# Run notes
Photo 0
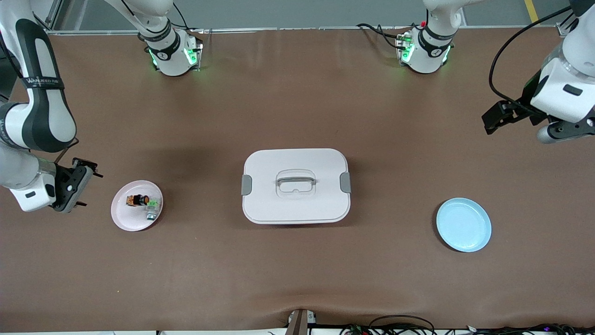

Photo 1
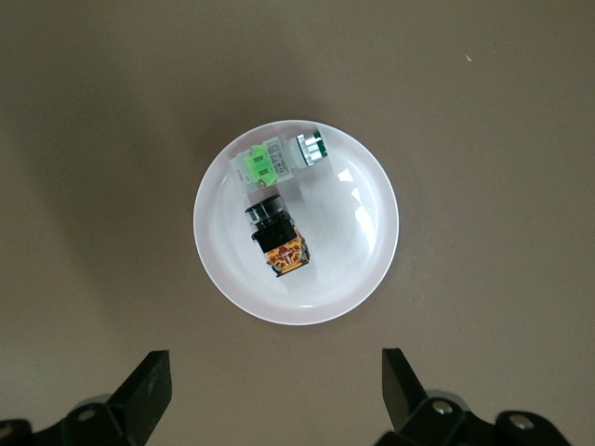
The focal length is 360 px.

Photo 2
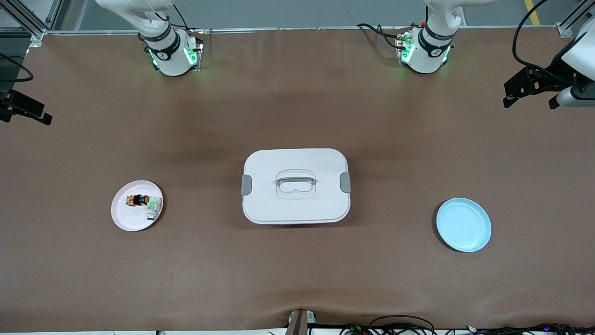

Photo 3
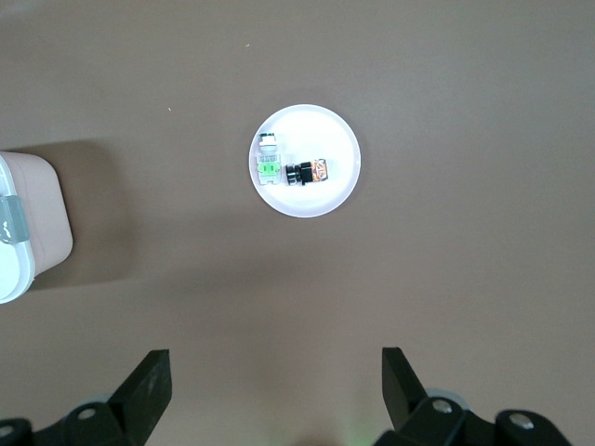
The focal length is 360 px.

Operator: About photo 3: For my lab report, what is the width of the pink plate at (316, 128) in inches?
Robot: My estimate is 7.3 inches.
